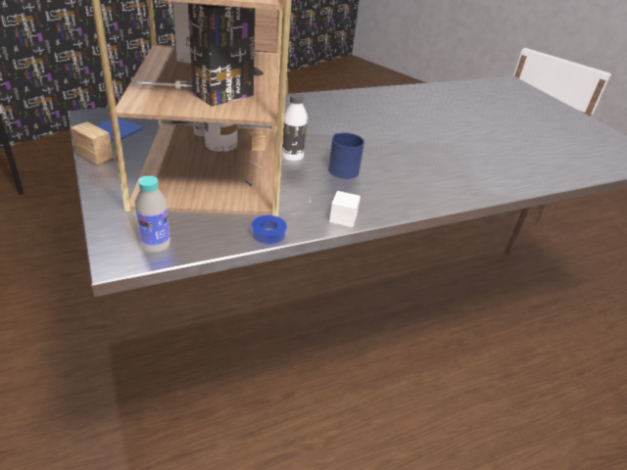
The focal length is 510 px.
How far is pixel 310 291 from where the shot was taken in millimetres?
2197

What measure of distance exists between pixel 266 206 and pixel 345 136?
0.277m

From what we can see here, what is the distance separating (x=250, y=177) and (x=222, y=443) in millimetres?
946

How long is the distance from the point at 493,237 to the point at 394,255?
1.935ft

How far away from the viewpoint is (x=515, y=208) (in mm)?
1163

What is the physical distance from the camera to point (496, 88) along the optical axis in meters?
1.728

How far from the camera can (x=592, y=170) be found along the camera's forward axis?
130.0 cm

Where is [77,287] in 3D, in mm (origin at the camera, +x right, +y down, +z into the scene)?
(-974, 217, 2088)

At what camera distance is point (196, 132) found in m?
1.235

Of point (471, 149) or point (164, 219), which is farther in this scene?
point (471, 149)

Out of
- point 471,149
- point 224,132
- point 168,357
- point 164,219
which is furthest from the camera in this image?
point 168,357

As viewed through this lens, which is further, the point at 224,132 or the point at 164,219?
the point at 224,132

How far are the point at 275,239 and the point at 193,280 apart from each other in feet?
4.393

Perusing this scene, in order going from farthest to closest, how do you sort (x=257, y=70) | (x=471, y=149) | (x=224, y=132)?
(x=471, y=149), (x=224, y=132), (x=257, y=70)

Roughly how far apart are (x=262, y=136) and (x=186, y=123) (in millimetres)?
238

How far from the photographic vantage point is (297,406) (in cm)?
173.5

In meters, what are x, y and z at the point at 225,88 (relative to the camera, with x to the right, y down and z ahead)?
(-0.159, -0.266, 0.919)

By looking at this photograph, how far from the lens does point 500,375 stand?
192.5cm

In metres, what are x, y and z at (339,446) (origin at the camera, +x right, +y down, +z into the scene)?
(0.084, 0.685, 1.632)

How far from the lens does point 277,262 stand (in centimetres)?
232.7

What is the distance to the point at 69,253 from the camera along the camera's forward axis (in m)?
2.249

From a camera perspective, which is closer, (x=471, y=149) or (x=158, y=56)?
(x=158, y=56)

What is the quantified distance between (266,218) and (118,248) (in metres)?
0.273
